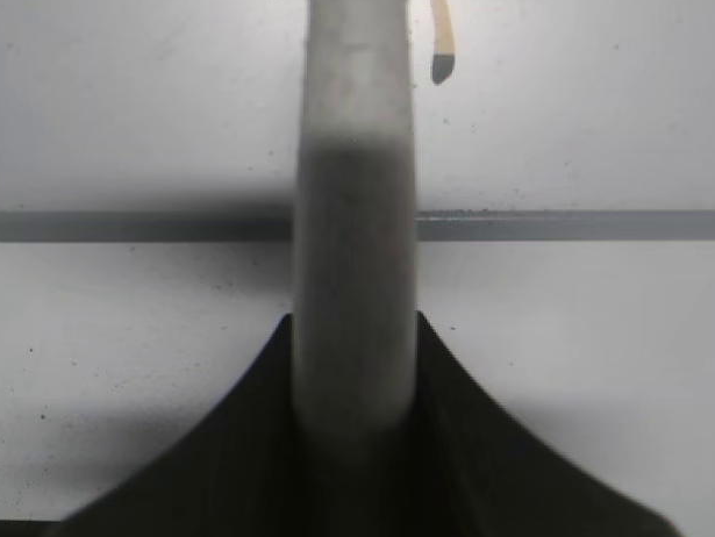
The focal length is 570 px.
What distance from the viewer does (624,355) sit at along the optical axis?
156 mm

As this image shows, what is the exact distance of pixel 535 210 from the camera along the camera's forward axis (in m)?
0.139

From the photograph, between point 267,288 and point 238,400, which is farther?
point 267,288

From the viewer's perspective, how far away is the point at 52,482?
17.0 cm

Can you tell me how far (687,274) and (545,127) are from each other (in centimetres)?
5.6

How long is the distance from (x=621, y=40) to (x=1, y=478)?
0.203m

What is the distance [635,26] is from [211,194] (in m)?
0.106

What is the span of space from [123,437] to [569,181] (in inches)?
5.47

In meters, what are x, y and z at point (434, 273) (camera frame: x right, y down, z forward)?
(0.020, 0.001, 0.151)

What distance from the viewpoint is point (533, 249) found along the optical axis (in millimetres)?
148

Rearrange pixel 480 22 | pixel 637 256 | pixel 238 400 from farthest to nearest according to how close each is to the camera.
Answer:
pixel 637 256 → pixel 480 22 → pixel 238 400

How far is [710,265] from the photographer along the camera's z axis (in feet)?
0.487

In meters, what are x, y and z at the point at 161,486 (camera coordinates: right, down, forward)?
(-0.022, 0.025, 0.067)

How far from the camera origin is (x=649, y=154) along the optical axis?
0.135 metres

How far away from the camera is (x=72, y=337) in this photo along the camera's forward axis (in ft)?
0.517

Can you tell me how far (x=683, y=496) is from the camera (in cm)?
16.7

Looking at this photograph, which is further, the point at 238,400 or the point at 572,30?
the point at 572,30

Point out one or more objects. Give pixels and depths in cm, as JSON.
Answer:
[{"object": "pale knife handle", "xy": [443, 26], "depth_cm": 12.8}]
